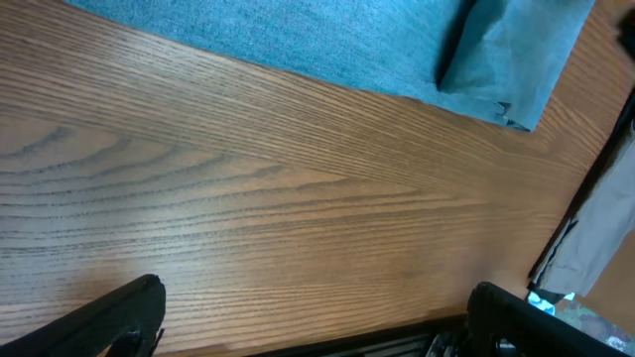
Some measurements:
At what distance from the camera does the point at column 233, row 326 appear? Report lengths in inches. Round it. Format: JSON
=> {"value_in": 12}
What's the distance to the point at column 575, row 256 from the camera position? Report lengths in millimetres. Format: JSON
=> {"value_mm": 675}
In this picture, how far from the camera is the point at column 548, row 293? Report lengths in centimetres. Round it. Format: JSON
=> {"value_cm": 69}
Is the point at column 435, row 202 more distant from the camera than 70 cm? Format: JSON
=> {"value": false}
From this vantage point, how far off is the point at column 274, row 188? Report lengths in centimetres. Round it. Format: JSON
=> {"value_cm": 27}
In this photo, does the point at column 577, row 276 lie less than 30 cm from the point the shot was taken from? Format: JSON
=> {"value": false}
